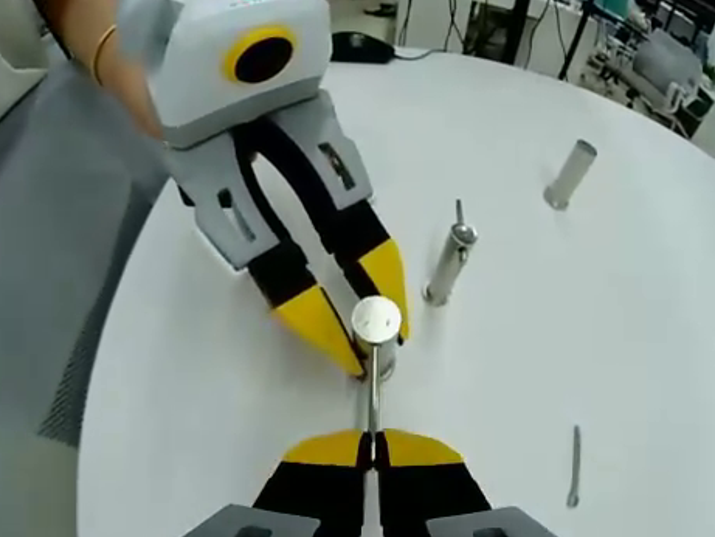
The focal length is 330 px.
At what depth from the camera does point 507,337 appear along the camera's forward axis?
0.606 ft

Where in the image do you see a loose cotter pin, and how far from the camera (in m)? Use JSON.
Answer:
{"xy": [577, 467], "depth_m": 0.138}

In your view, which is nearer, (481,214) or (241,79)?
(241,79)

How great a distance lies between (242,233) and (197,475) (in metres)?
0.134

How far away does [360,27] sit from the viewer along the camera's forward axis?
2423 millimetres

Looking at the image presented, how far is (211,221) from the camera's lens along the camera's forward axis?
123mm

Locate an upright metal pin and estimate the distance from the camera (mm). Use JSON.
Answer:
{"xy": [376, 320], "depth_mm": 122}

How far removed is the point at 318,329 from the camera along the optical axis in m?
0.131

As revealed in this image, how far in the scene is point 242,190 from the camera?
0.129 meters

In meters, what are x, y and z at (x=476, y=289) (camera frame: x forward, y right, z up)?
(0.202, 0.077, -0.013)

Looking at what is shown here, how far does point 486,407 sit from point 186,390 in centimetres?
17.3

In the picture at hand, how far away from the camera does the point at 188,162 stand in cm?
12.1

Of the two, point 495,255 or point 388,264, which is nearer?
point 388,264

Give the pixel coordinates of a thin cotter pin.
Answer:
[373, 387]

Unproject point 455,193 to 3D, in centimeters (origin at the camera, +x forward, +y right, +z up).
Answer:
(24.7, 7.6, 6.0)

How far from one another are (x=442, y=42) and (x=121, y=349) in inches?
79.12

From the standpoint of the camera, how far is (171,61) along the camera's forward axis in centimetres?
7.8

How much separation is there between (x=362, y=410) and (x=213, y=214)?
0.398 feet

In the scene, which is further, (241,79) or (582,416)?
(582,416)

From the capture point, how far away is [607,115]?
0.365 m
